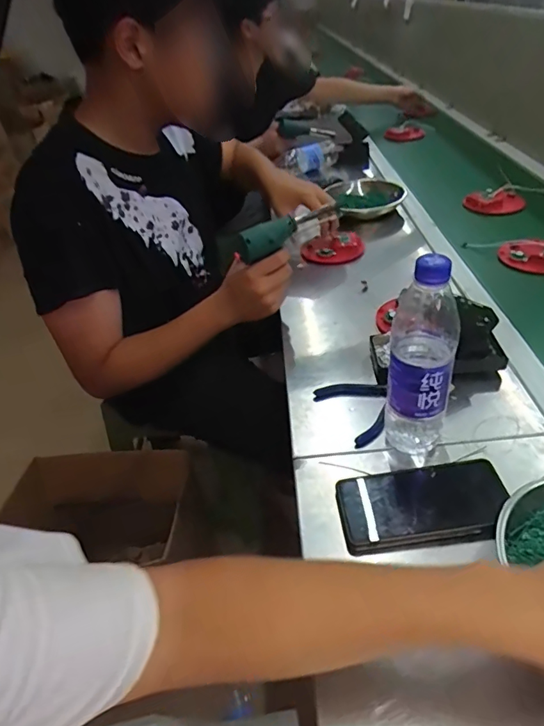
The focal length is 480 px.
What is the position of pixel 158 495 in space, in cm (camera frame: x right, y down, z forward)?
(-25.3, 29.4, 106.8)

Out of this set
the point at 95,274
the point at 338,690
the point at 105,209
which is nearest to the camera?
the point at 338,690

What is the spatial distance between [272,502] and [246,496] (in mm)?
71

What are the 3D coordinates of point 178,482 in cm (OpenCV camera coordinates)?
(-20.6, 26.2, 105.5)

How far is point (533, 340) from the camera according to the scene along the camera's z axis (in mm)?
882

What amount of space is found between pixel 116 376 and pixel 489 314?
59.1cm

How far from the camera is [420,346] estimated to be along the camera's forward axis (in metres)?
0.501

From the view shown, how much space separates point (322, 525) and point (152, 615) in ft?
0.733

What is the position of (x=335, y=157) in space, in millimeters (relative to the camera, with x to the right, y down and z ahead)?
(186, -604, 1414)

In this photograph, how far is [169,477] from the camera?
3.485 feet

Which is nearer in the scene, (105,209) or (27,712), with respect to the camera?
(27,712)

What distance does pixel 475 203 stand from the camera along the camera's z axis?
1.048 metres

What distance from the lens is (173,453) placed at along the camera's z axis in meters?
1.072

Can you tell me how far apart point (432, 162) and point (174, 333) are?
1240 mm

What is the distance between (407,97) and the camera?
6.303 ft

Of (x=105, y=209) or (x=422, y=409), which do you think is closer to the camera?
(x=422, y=409)

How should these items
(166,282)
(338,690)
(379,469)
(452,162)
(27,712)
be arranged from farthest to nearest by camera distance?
(452,162) > (166,282) > (379,469) > (338,690) > (27,712)

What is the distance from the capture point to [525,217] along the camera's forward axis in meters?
1.533

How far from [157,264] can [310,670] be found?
2.245 ft

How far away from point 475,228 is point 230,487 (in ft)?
3.892

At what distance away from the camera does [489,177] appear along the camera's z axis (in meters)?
1.583

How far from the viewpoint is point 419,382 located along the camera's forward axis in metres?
0.474

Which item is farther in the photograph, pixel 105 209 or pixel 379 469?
pixel 105 209
